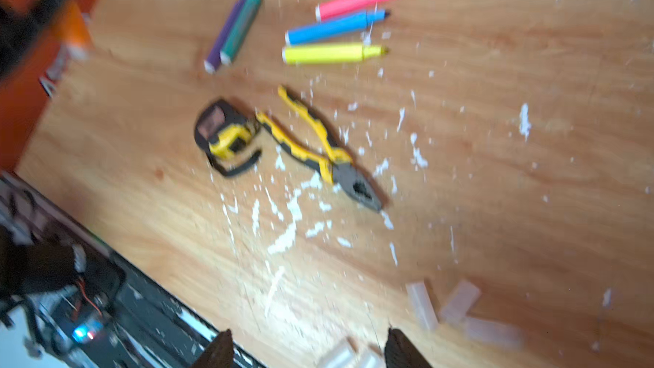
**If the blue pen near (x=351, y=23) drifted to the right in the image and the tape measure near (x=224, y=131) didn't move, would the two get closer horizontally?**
no

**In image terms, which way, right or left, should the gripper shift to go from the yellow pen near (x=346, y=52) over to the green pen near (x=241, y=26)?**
left

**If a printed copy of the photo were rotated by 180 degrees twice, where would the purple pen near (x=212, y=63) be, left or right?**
left

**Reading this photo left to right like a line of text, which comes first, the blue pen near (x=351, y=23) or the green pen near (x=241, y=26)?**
the green pen

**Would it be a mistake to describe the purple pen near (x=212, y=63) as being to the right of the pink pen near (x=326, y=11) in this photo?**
yes

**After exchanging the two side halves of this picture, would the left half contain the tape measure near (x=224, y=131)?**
no

